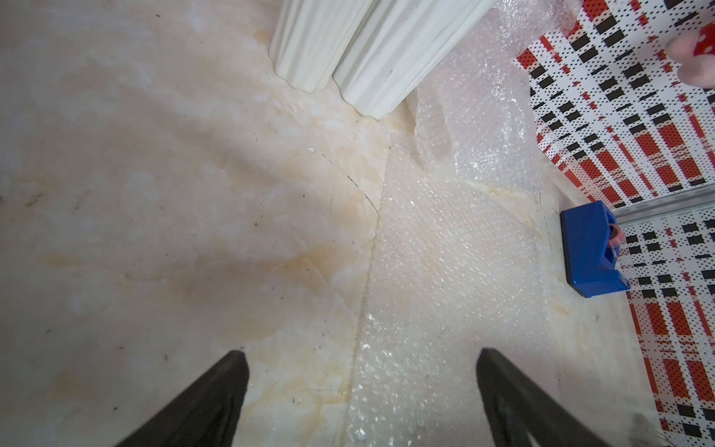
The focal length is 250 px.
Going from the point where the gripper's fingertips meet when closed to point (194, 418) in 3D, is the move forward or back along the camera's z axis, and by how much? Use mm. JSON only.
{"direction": "back", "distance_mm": 25}

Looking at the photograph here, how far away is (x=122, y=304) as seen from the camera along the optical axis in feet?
0.43

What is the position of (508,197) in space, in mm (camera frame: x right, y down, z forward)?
(242, -37, 409)

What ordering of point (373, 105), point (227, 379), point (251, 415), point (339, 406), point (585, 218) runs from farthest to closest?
point (585, 218)
point (373, 105)
point (339, 406)
point (251, 415)
point (227, 379)

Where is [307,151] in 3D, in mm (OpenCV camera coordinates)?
(-47, -58, 223)

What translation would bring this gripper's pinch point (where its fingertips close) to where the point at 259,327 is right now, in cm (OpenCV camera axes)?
(-6.6, 1.4, 6.8)

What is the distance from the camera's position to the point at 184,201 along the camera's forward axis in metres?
0.16

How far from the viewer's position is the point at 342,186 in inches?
9.16

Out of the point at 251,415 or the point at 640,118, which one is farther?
the point at 640,118

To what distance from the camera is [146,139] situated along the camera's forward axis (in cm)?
15.9

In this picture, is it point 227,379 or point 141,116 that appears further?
point 141,116

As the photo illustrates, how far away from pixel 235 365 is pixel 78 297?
0.10 metres

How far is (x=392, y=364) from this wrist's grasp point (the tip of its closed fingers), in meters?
0.13

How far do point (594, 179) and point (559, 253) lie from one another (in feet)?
1.14

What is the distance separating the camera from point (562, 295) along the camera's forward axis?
412mm

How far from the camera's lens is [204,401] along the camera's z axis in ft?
0.24

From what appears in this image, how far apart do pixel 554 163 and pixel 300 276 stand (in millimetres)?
703

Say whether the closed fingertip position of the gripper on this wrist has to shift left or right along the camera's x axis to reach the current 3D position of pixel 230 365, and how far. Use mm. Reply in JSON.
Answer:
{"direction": "left", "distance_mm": 46}

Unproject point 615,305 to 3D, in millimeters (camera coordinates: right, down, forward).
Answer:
(544, 169, 532)

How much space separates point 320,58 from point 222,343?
0.688 feet

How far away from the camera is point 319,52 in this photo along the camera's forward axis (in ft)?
0.66

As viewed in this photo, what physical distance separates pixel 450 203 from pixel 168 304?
289 mm

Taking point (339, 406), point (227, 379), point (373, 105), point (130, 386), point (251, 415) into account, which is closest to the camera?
point (227, 379)

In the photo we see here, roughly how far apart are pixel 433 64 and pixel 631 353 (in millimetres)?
672

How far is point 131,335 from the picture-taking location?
131mm

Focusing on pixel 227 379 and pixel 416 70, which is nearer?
pixel 227 379

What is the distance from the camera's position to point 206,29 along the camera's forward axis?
0.665ft
